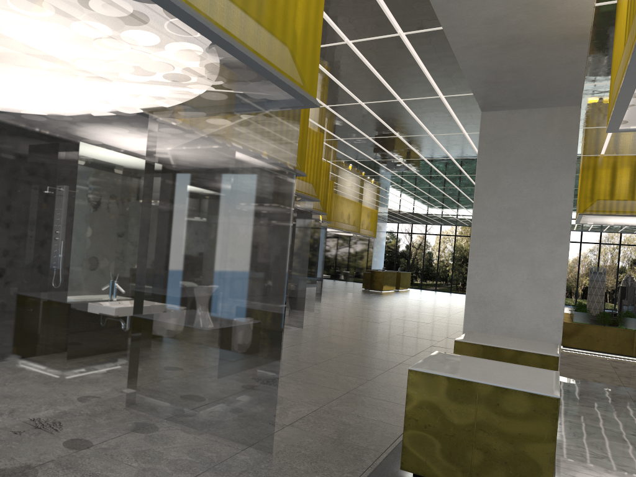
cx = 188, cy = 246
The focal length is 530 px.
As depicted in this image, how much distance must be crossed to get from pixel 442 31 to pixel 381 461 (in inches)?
257

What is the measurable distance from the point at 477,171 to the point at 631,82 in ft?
18.8

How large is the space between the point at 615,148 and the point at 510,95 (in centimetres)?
801

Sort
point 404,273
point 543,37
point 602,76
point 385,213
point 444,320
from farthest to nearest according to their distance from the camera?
point 404,273
point 385,213
point 444,320
point 602,76
point 543,37

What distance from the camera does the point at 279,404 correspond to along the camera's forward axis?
7.80 meters

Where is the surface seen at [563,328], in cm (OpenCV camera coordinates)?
(1153, 252, 1634)

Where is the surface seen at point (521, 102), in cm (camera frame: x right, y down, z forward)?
(612, -266, 975)

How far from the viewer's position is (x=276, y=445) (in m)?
6.10

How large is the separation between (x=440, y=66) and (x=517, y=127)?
2.04 meters

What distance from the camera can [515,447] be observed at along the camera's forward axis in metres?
4.90

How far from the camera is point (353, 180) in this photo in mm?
24855

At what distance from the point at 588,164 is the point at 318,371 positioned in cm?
1209

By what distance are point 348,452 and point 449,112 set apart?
9671 mm

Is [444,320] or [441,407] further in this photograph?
[444,320]

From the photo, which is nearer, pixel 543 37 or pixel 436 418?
pixel 436 418

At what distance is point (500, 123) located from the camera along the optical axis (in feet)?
34.0

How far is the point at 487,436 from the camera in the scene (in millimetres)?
5029

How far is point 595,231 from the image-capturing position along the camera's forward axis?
4035 cm

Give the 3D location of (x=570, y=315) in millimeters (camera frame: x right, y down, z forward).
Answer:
(14122, 2544, 19646)

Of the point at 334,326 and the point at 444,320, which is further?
the point at 444,320

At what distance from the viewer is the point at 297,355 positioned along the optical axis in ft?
38.2

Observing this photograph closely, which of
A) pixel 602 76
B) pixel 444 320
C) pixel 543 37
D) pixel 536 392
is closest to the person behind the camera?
pixel 536 392

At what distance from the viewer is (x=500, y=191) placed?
1033 centimetres
